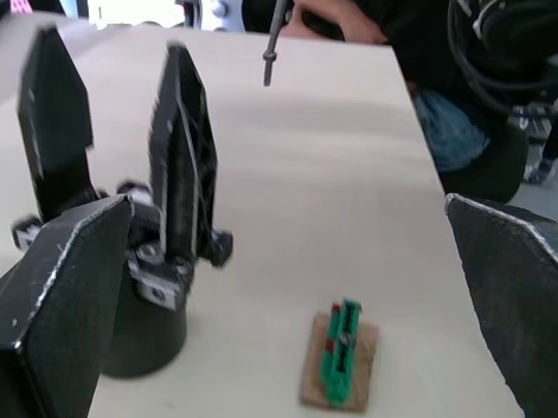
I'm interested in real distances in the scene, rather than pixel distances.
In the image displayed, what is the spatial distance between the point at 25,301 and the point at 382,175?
0.32 metres

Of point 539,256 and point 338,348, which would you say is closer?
point 539,256

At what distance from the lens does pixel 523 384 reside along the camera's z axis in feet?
0.26

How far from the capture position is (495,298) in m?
0.09

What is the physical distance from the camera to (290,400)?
20.0cm

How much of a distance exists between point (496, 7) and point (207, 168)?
10.29 inches

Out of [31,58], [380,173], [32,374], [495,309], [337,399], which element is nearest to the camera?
[32,374]

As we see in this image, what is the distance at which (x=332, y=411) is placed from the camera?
0.649 ft

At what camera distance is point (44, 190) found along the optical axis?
17.0 cm

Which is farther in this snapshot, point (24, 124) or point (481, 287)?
point (24, 124)

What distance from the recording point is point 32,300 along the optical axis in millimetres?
61

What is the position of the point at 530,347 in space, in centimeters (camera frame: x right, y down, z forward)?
(4.0, 2.2, 7.7)

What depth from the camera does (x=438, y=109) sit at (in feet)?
3.00

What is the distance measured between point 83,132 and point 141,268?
5.9 centimetres

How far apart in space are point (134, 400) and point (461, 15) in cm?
33.7

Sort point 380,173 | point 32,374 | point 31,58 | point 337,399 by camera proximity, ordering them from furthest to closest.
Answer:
point 380,173 → point 337,399 → point 31,58 → point 32,374

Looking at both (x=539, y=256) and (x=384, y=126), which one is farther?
(x=384, y=126)

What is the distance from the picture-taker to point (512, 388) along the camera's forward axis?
0.08 metres

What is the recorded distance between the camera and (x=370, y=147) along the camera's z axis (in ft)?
1.29

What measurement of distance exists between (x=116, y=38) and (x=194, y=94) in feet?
1.74

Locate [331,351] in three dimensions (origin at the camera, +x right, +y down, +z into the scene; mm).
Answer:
(23, 63, 212)

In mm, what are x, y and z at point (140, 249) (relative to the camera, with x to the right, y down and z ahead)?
(-51, 15, 170)

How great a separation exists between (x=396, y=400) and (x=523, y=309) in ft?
0.46
